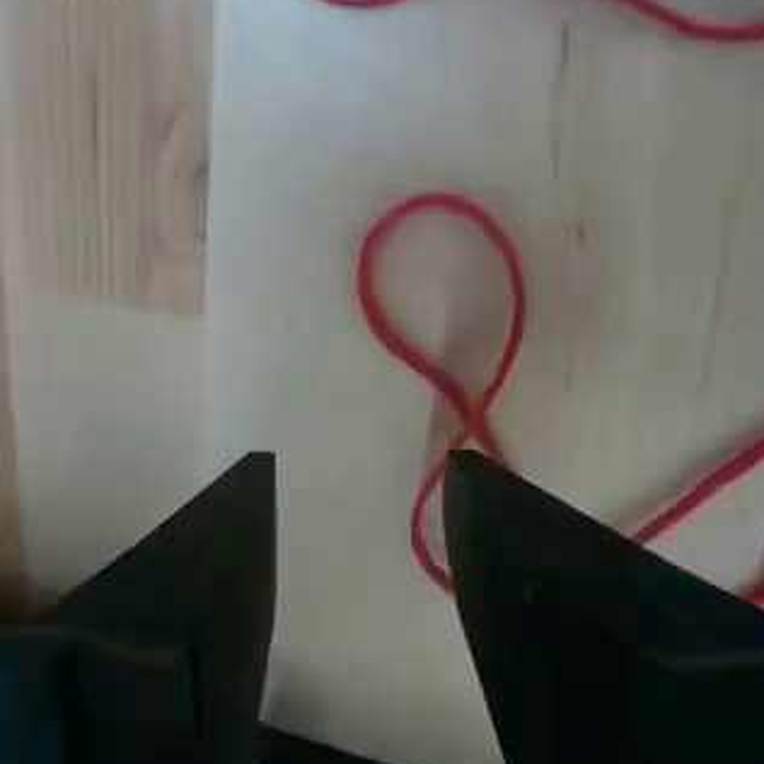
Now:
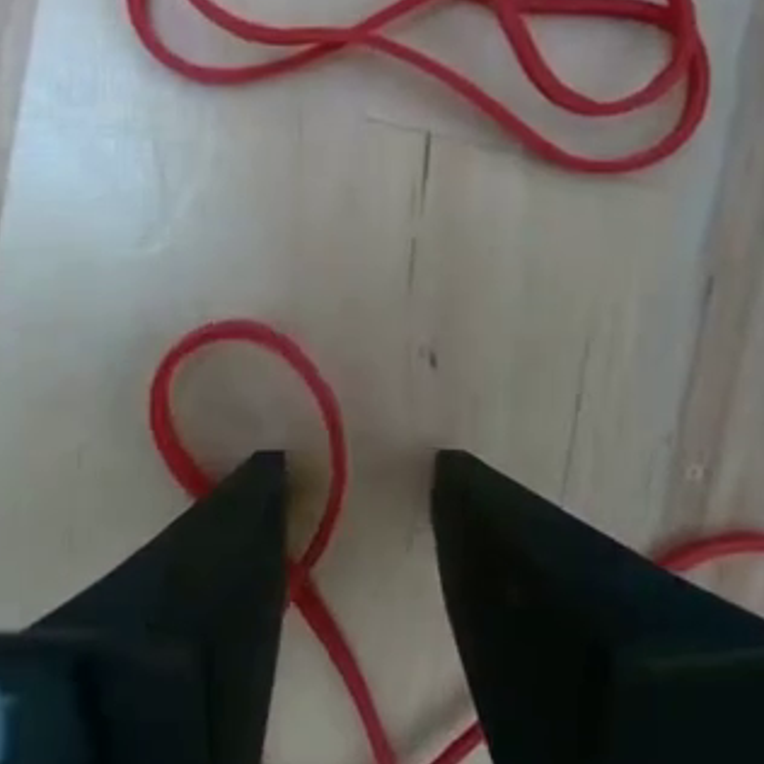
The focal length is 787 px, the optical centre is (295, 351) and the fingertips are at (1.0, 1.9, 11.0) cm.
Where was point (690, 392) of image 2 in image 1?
out of view
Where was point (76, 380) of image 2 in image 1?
[287, 263]
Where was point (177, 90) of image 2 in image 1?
[335, 17]
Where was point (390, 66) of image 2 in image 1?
out of view
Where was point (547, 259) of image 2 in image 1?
[693, 124]
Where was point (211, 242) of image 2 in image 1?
[379, 141]
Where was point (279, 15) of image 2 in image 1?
out of view
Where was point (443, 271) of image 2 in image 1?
[588, 146]
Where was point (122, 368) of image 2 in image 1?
[323, 250]
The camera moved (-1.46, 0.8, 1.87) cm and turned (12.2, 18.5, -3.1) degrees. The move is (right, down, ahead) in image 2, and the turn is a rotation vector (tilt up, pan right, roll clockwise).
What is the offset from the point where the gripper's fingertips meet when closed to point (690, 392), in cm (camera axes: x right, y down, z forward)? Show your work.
Same point in image 1: out of view, so can't triangulate
Depth ≈ 9.9 cm
Right of the camera = (x - centre x) × depth / focal length = (690 - 295) × 9.9 / 787 = 5.0 cm
Down from the camera = (y - centre y) × depth / focal length = (392 - 351) × 9.9 / 787 = 0.5 cm
Offset = (right, down, depth) - fingertips = (5.0, 0.5, 9.9) - (1.0, 1.9, 11.0) = (4.0, -1.4, -1.1) cm
If I closed now, would that point be between the fingertips? maybe
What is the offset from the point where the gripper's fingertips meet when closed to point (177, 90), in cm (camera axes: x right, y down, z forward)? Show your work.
Same point in image 1: (335, 17)
Lens distortion: small
With the camera's turn undone = (335, 17) rotated by (-12.2, -18.5, 3.1) degrees = (94, 190)
Shift in y = 190 - 90 = 100 px
Pixels from centre = 190 - 351 = -161 px
Depth = (focal length × move down - pixels from centre × move ahead) / shift = (787 × 0.8 - (-161) × 1.87) / 100 = (629.6 - (-301.07)) / 100 = 930.67 / 100 = 9.3 cm
Right of the camera = (x - centre x) × depth / focal length = (177 - 295) × 9.3 / 787 = -1.4 cm
Down from the camera = (y - centre y) × depth / focal length = (90 - 351) × 9.3 / 787 = -3.1 cm
Offset = (right, down, depth) - fingertips = (-1.4, -3.1, 9.3) - (1.0, 1.9, 11.0) = (-2.4, -5.0, -1.7) cm
If I closed now, would that point be between the fingertips? no
